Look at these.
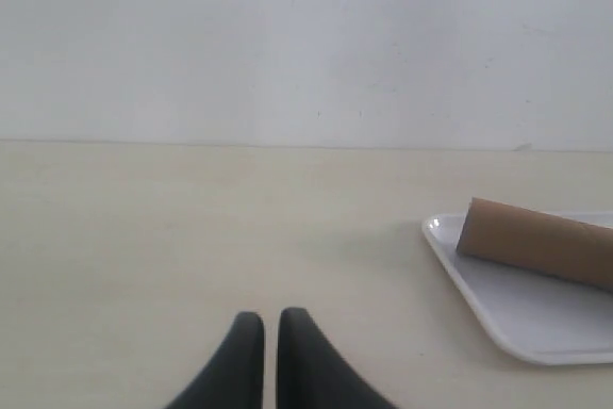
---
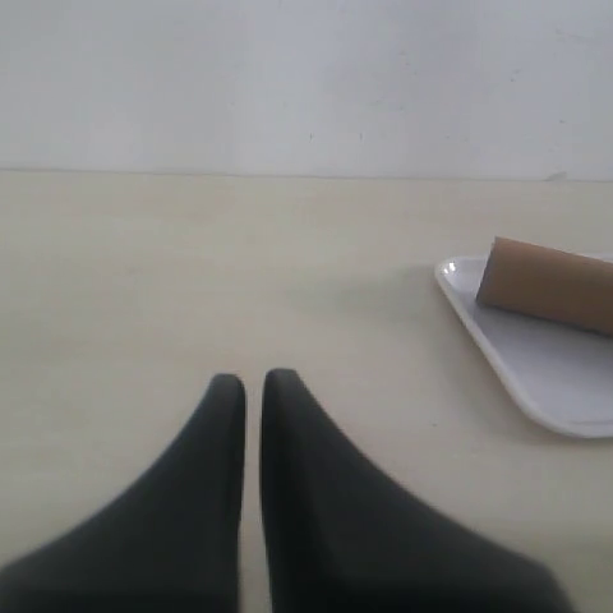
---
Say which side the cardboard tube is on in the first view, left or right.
right
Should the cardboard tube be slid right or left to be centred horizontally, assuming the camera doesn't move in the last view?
left
